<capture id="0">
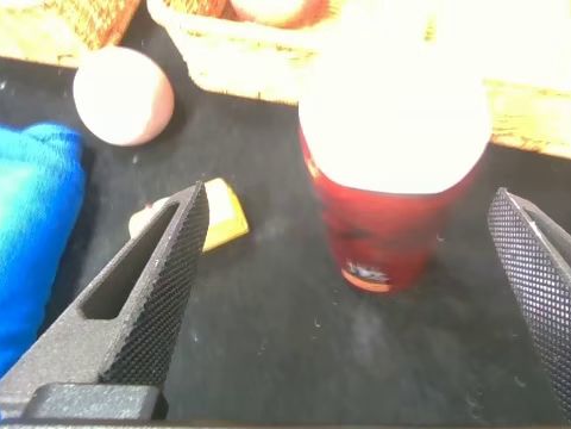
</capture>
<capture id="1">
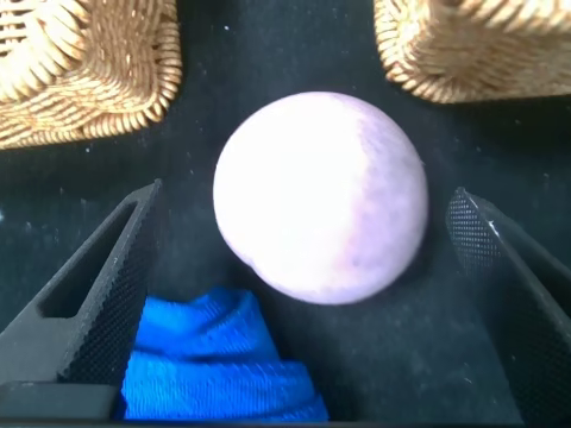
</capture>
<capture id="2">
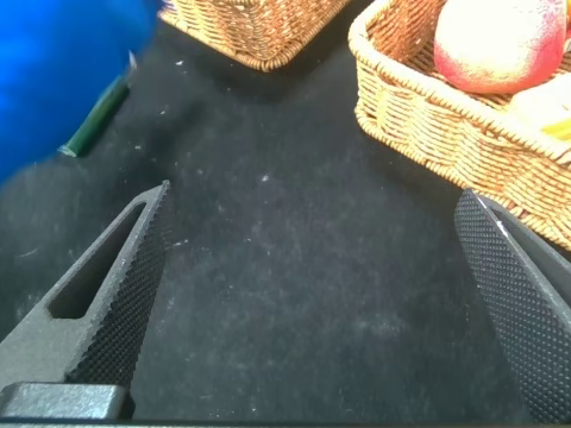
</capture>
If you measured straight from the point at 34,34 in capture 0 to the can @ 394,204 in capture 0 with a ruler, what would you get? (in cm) Close to 34.9 cm.
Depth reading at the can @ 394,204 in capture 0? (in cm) Estimated at 10.7 cm.
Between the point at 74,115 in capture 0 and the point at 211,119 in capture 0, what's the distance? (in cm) Approximately 12.0 cm.
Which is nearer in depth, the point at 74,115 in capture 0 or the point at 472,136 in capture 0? The point at 472,136 in capture 0 is closer.
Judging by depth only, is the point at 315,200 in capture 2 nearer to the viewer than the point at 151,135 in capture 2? yep
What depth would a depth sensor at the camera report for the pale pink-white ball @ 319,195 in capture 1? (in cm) 10.4 cm or so.
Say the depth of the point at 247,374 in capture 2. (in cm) Maybe 21.6 cm.
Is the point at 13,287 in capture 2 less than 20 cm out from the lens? nope
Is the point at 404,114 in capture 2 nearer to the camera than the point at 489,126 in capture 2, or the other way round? The point at 489,126 in capture 2 is closer to the camera.
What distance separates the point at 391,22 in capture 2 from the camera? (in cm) Roughly 24.1 cm.
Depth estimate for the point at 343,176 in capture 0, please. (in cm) It's roughly 10.5 cm from the lens.
